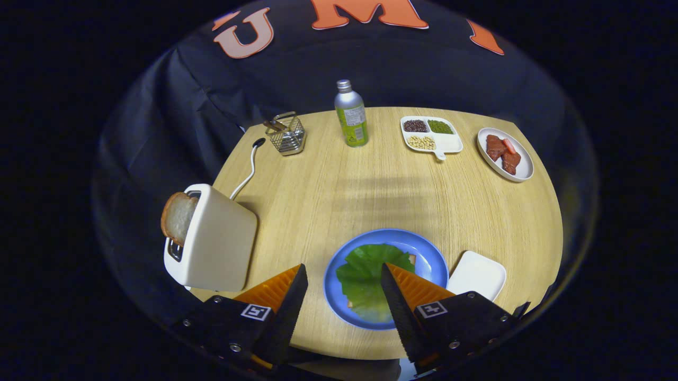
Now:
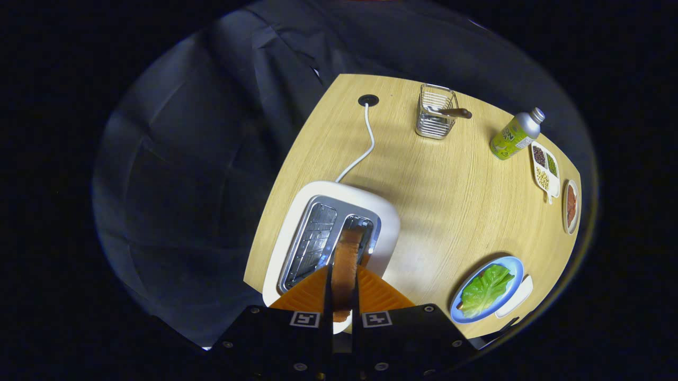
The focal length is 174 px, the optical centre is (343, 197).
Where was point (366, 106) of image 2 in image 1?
[255, 147]
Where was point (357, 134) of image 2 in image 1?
[246, 169]
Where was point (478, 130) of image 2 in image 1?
[335, 134]
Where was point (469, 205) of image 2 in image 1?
[321, 193]
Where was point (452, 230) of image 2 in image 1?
[306, 218]
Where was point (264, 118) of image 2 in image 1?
[205, 172]
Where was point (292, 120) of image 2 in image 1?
hidden
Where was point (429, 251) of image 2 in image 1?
[289, 240]
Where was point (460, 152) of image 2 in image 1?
[314, 156]
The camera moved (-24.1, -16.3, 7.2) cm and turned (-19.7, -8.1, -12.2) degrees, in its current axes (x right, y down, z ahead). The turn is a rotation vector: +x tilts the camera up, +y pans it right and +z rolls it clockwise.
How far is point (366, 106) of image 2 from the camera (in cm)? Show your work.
In image 1: (255, 147)
Lens distortion: too large to triangulate
Estimated depth ≈ 40.8 cm
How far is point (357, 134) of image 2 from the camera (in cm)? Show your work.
In image 1: (246, 169)
Lens distortion: too large to triangulate
Estimated depth ≈ 39.9 cm
